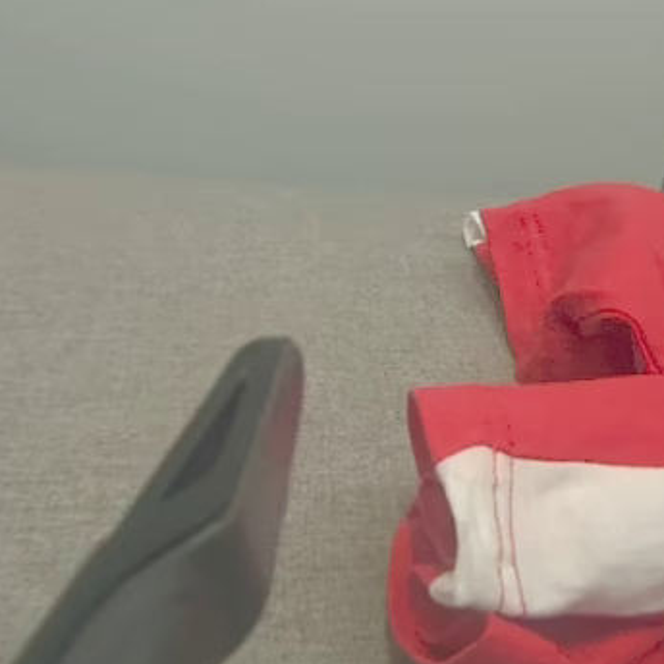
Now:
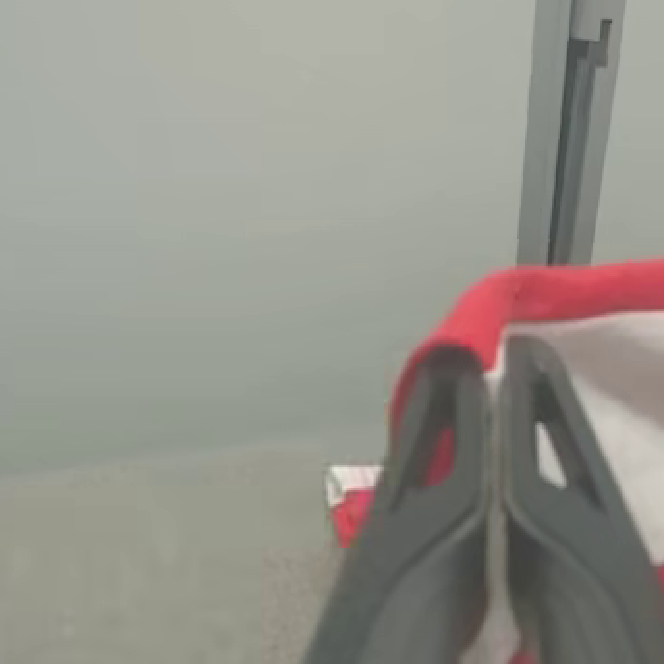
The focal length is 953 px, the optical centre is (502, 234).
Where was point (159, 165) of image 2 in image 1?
out of view
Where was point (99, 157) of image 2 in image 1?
out of view
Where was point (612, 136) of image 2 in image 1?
out of view
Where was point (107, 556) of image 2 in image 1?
[263, 241]
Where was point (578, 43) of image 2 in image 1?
out of view
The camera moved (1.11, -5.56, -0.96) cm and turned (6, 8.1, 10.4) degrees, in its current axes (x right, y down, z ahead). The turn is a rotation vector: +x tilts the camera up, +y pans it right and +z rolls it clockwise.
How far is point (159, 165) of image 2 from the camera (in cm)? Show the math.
Match in image 1: out of view, so can't triangulate
Depth by eye ≈ 57.5 cm
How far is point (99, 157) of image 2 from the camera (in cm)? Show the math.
Match in image 1: out of view, so can't triangulate
Depth by eye ≈ 55.8 cm
